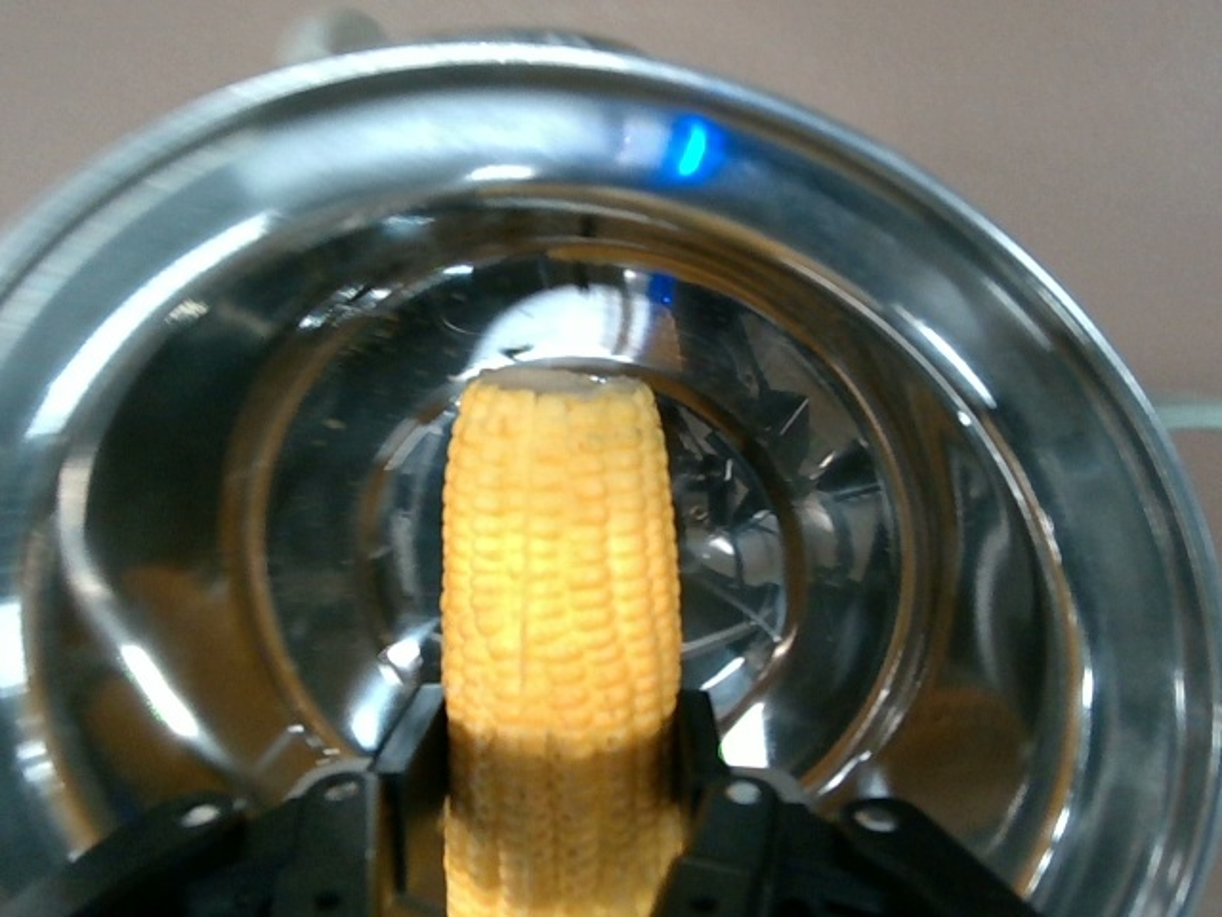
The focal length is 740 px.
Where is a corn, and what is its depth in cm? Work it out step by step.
Location: (556, 631)
Opposite edges: (442, 644), (683, 641)
Size in the image = √((683 - 442)² + (644 - 641)²) = 241 px
Actual size ≈ 4.6 cm
Distance = focal length × actual size / size in the image = 740 × 4.6 / 241 = 14.1 cm
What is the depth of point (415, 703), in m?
0.147
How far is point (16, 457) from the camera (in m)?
0.143
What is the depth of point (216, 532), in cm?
18.7
